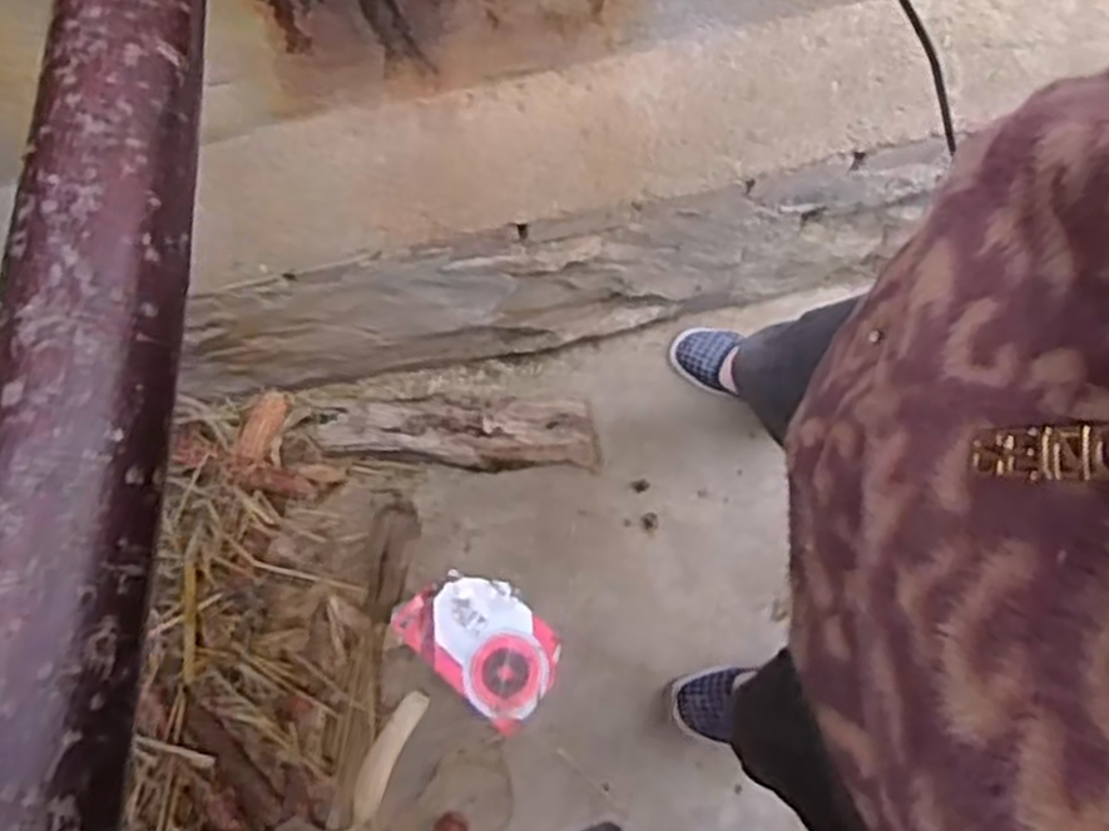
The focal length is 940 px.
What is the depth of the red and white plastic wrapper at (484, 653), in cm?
118.9
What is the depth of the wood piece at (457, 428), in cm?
125.1
